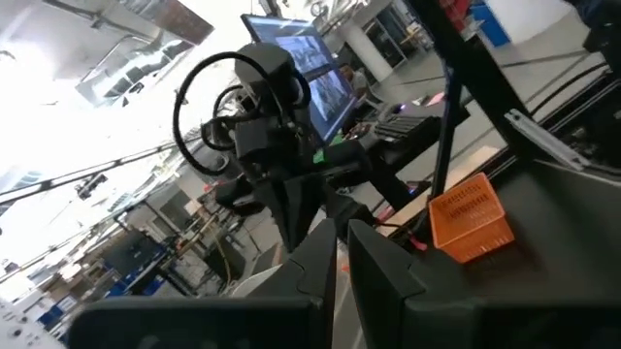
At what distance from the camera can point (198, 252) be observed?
4.360m

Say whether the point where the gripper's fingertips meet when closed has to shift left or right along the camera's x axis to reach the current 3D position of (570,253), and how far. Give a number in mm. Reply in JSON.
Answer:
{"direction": "right", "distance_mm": 313}

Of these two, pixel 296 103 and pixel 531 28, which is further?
pixel 531 28

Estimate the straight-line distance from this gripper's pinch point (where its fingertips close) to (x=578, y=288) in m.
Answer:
0.394

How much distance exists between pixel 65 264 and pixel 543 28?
6.883 metres

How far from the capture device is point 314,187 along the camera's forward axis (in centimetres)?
34.5

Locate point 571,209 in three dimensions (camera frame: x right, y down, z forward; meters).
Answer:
(0.366, 0.046, 0.440)

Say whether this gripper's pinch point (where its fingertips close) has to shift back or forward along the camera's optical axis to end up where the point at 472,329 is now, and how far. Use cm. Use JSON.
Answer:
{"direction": "back", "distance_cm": 7.3}

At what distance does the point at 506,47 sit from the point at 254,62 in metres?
4.972

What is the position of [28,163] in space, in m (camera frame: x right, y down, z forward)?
(-3.203, -0.160, 3.498)

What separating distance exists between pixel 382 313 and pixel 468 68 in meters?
0.607

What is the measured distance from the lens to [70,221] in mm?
4470

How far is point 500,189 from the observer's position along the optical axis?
23.27 inches

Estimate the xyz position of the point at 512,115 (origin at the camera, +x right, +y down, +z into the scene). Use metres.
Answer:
(0.367, -0.114, 0.574)

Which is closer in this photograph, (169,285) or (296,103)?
(296,103)

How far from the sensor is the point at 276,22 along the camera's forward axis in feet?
3.209

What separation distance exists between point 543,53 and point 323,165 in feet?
12.903

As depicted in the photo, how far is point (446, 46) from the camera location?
556 mm

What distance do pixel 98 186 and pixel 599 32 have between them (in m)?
5.459

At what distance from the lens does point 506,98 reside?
0.576 m

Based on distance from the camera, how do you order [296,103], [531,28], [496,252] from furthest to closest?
[531,28], [496,252], [296,103]

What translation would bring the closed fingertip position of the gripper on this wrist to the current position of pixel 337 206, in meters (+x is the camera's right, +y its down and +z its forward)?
(0.036, 0.036, 0.500)

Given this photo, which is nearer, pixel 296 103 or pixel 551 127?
pixel 296 103

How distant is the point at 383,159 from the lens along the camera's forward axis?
1024mm

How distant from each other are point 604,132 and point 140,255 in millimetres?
4539

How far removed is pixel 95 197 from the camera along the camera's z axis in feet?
14.995

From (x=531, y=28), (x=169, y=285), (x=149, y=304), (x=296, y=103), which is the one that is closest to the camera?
(x=149, y=304)
